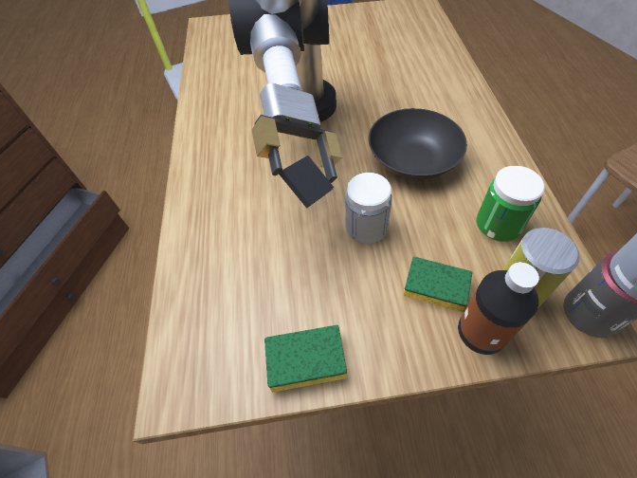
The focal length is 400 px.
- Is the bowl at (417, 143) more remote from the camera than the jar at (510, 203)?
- Yes.
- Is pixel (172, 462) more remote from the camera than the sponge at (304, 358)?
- Yes.
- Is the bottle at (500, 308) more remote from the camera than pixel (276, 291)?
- No.
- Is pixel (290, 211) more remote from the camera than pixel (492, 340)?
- Yes.
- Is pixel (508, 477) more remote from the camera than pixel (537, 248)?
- Yes.
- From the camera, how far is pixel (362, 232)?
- Roughly 592 millimetres.
